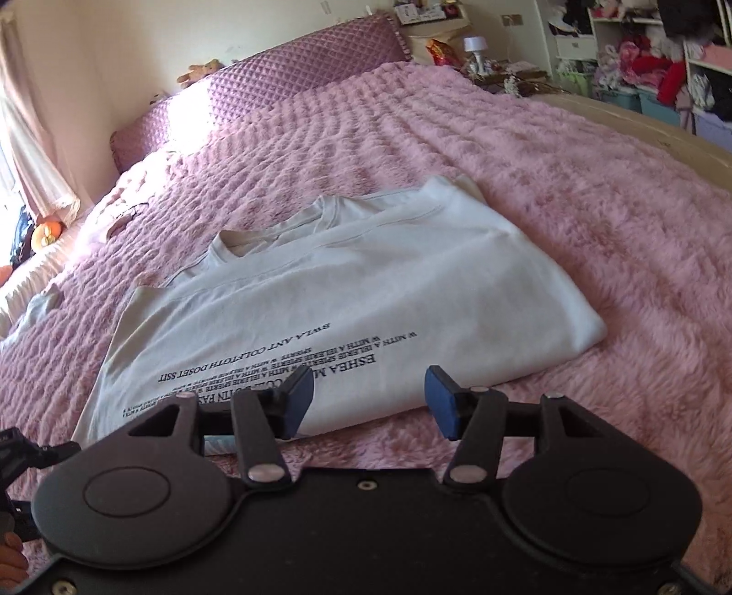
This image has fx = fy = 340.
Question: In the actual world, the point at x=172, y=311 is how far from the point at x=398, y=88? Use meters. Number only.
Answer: 1.39

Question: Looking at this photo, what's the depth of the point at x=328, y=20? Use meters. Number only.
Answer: 1.64

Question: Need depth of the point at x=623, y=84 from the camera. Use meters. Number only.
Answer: 1.27

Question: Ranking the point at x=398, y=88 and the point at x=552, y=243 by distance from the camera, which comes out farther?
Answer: point at x=398, y=88

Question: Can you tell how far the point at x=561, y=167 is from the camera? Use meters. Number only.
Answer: 0.32

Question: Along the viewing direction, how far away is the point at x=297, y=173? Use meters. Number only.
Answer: 0.64

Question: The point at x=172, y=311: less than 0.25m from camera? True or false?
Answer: False.

